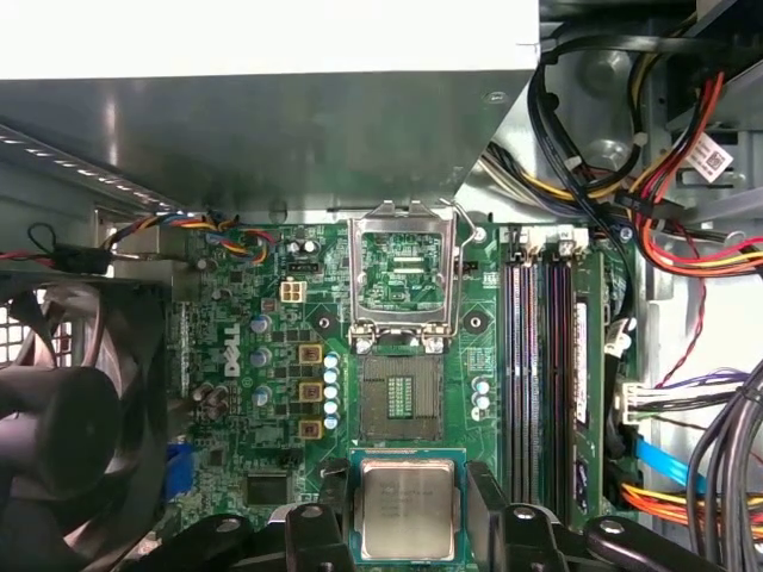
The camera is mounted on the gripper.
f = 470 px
<question>If a point cloud filter discards everything beyond a cutoff distance, which of the open socket at (402,399) or the cpu at (408,504) could survive while the other is cut?</question>
<answer>the cpu</answer>
<question>If you read the photo like a line of Hebrew text, does the green motherboard at (256,395) come before or after the middle?</question>
<answer>after</answer>
<question>Would the green motherboard at (256,395) appear on the right or left if this photo were shown unmirrored?</question>
<answer>left</answer>
